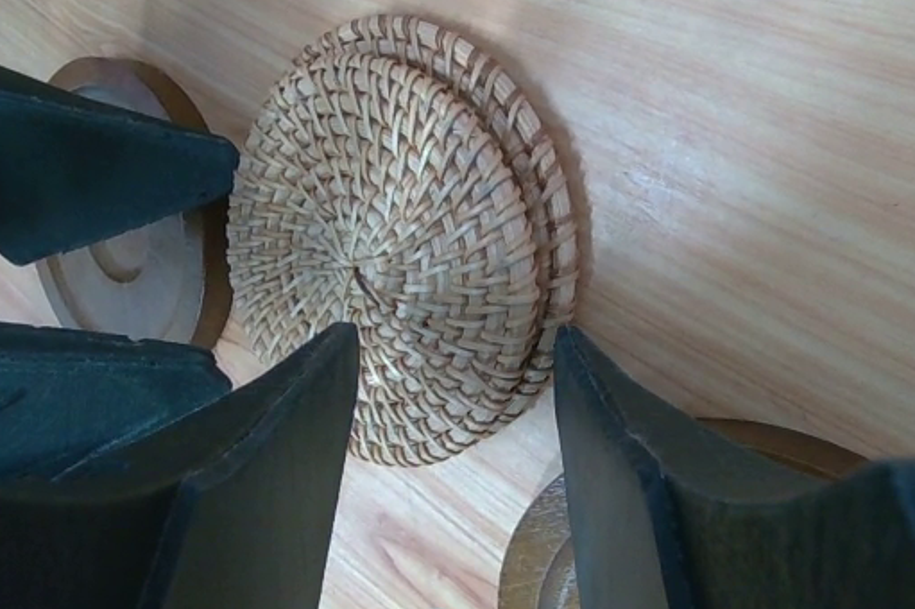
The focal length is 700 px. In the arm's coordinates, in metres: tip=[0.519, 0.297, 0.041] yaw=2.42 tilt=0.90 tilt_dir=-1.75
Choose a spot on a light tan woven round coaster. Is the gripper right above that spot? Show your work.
Light tan woven round coaster: at (378, 219)
Spot straight below the gripper: (462, 340)
Offset right in the image ≈ -0.023 m
Offset up in the image ≈ 0.025 m
Image right, in the arm's axes = (cos(yaw), sin(yaw)) = (cos(2.42), sin(2.42)) = (-0.751, 0.661)
Image up, in the arm's axes = (-sin(yaw), cos(yaw)) = (-0.661, -0.751)
Move = offset right × image right + offset up × image up = -0.023 × (-0.751, 0.661) + 0.025 × (-0.661, -0.751) = (0.001, -0.034) m
Goal = tip + move = (0.519, 0.297) + (0.001, -0.034) = (0.520, 0.263) m
Length of the move = √(0.001² + (-0.034)²) = 0.034 m
Lined up (within 0.02 m)? 0.034 ≥ 0.02, so no
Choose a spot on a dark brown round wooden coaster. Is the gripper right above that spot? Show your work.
Dark brown round wooden coaster: at (153, 282)
Spot straight below the gripper: (462, 340)
Offset right in the image ≈ -0.128 m
Offset up in the image ≈ -0.002 m
Image right, in the arm's axes = (cos(yaw), sin(yaw)) = (cos(2.42), sin(2.42)) = (-0.751, 0.661)
Image up, in the arm's axes = (-sin(yaw), cos(yaw)) = (-0.661, -0.751)
Move = offset right × image right + offset up × image up = -0.128 × (-0.751, 0.661) + (-0.002) × (-0.661, -0.751) = (0.097, -0.083) m
Goal = tip + move = (0.519, 0.297) + (0.097, -0.083) = (0.616, 0.214) m
Length of the move = √(0.097² + (-0.083)²) = 0.128 m
Lined up (within 0.02 m)? 0.128 ≥ 0.02, so no
